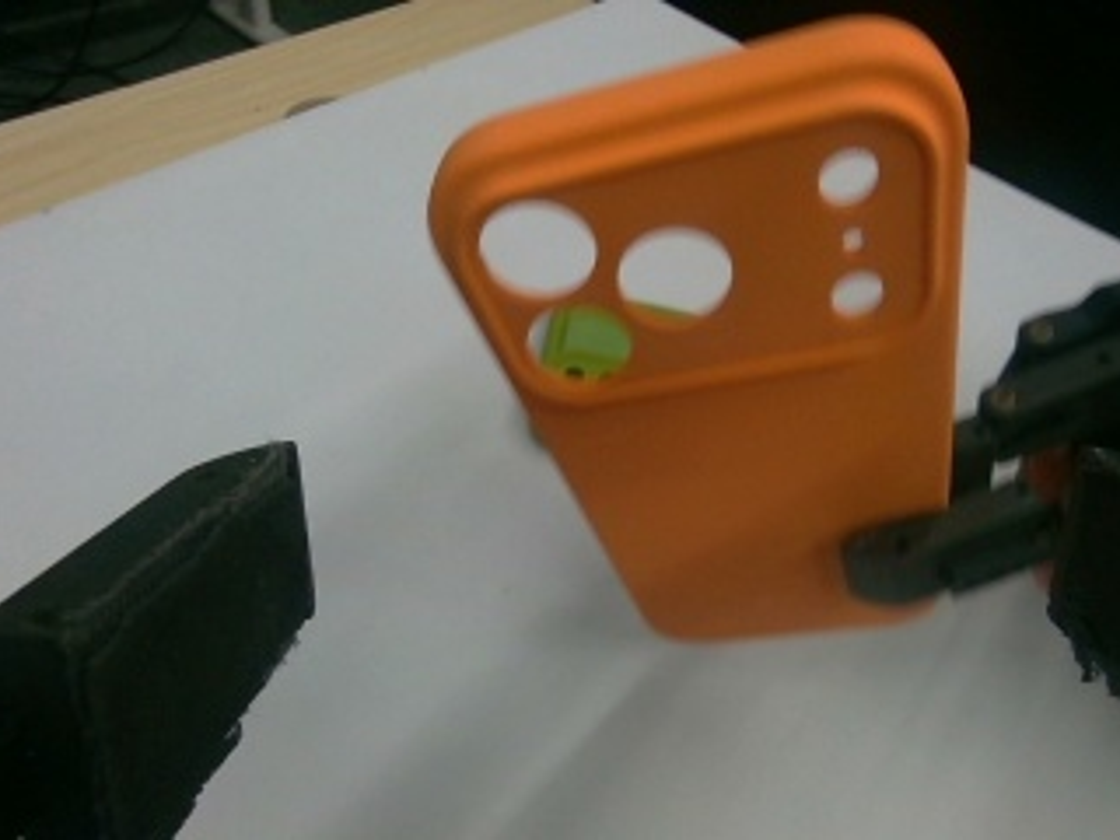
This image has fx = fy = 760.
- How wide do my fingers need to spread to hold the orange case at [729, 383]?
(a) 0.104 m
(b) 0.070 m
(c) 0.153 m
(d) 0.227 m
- b
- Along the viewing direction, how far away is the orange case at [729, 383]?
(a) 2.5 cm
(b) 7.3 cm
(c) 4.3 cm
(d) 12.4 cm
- d
